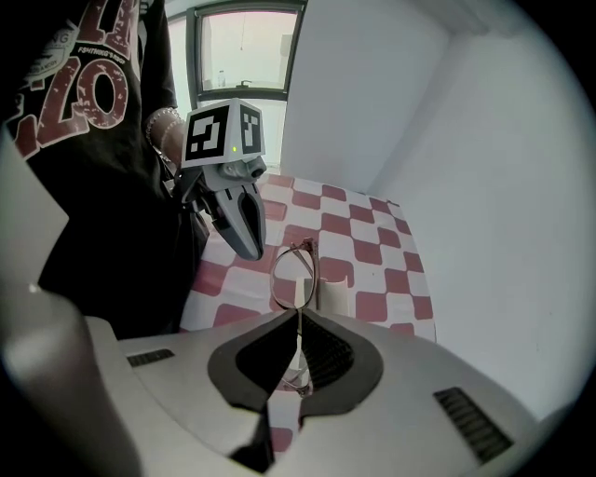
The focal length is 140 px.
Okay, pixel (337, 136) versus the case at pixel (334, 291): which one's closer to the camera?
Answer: Should be the case at pixel (334, 291).
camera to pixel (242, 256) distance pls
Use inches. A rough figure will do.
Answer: It's 7 inches away.
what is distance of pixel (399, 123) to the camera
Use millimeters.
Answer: About 853 millimeters.
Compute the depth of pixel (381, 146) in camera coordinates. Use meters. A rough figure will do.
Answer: Its depth is about 1.07 meters.
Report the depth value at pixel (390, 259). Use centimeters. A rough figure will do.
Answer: Estimated at 35 centimeters.
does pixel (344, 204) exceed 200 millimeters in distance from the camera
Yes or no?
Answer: yes
